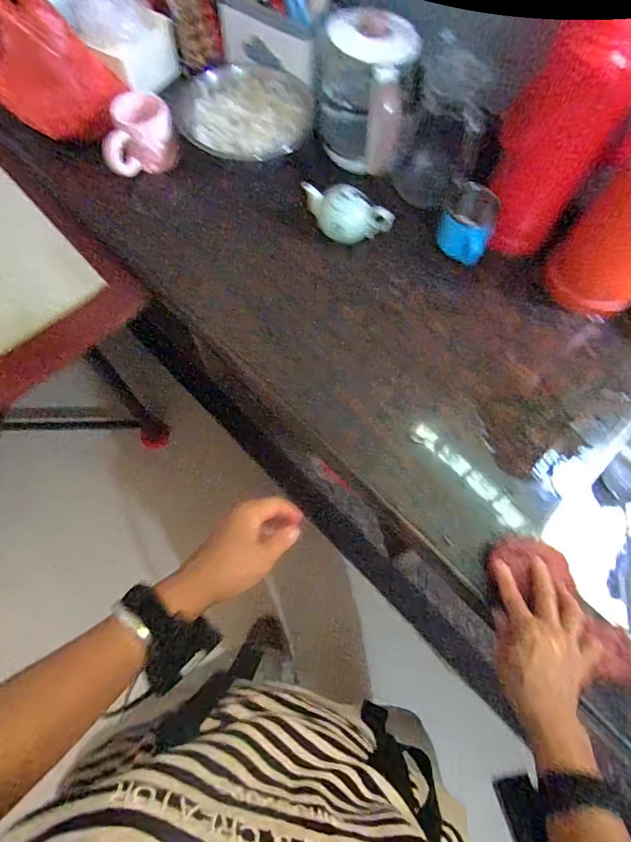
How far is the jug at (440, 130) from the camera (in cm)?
70.3
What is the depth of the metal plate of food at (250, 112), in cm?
78.6
